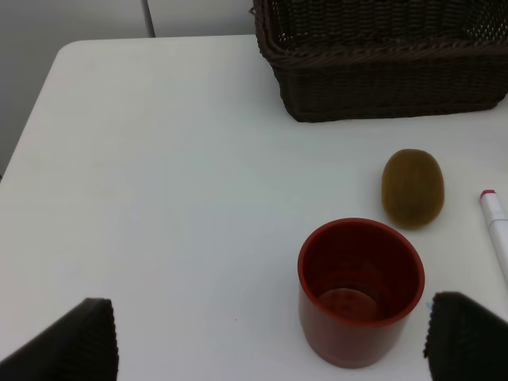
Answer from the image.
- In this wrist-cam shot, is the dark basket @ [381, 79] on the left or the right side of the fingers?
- Right.
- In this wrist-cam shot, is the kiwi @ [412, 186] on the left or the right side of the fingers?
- Right.
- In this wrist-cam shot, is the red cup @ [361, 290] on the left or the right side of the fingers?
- Right.
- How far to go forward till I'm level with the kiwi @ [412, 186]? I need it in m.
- 0.304 m.
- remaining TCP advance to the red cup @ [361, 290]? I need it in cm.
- 23.3 cm.
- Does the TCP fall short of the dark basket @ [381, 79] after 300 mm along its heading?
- Yes.
